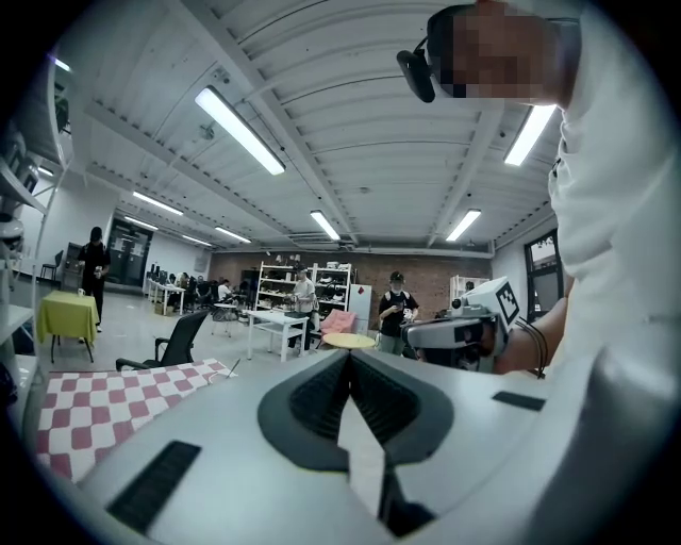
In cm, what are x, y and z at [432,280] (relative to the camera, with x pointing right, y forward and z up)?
(244.6, 407.7, -23.6)

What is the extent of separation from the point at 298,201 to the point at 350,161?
1.508 metres

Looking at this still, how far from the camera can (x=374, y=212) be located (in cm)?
315.7

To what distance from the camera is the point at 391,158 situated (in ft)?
5.734

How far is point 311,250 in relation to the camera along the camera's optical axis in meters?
5.220

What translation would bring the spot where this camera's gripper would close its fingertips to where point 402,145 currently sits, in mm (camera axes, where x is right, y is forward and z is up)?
(682, 1411, 1526)

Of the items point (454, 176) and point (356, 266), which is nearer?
point (454, 176)

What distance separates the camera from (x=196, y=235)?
14.102 ft

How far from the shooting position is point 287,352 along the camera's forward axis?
9.088 feet

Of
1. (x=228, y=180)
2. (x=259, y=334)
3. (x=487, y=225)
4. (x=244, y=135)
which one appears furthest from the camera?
(x=259, y=334)

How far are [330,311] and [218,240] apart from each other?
491.2cm

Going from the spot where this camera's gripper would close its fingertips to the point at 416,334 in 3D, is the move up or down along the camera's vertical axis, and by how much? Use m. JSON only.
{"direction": "down", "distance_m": 0.025}

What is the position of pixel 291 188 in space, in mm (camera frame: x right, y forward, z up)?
(-932, 2612, 1484)

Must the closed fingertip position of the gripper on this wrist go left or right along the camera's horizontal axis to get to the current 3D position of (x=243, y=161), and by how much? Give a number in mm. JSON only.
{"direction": "left", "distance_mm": 1495}

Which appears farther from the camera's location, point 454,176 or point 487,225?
point 487,225

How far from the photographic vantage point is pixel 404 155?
65.86 inches

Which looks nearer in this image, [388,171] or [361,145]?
[361,145]

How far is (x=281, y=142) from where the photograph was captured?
159.3 centimetres

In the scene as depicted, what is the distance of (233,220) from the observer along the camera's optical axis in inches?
158.37

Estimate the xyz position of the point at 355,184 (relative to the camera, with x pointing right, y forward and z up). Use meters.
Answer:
(0.202, 2.381, 1.397)

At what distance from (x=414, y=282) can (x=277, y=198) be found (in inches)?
155.29

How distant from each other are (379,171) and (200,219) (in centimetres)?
489.5

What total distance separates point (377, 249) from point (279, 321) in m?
3.183

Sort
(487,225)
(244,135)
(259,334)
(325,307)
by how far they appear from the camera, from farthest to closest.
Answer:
(325,307) > (259,334) > (487,225) > (244,135)

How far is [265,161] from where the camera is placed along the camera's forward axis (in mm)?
1492

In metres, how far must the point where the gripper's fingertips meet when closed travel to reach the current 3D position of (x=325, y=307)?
4.412

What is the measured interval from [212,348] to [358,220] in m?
3.956
